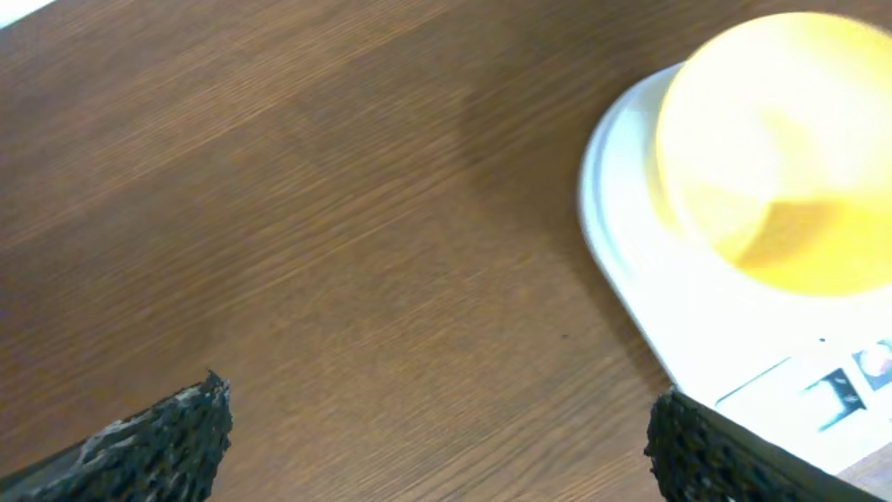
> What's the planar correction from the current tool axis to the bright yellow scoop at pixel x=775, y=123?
16.3 cm right and 3.2 cm up in the gripper's own frame.
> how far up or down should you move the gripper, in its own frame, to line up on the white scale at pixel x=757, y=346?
For the arm to point straight at the white scale at pixel x=757, y=346, its up/down shift in the gripper's frame is 7.1 cm down.
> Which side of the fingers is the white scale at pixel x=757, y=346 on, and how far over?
15.8 cm right to line up with the white scale at pixel x=757, y=346.
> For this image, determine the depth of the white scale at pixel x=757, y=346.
The depth is 22.7 cm.
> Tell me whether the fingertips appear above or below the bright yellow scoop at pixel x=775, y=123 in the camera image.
In the camera image, the fingertips are below the bright yellow scoop at pixel x=775, y=123.
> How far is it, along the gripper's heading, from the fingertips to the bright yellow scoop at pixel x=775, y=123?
It's 15.7 cm.
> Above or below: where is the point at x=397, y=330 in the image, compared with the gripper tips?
The point at x=397, y=330 appears above the gripper tips in the image.
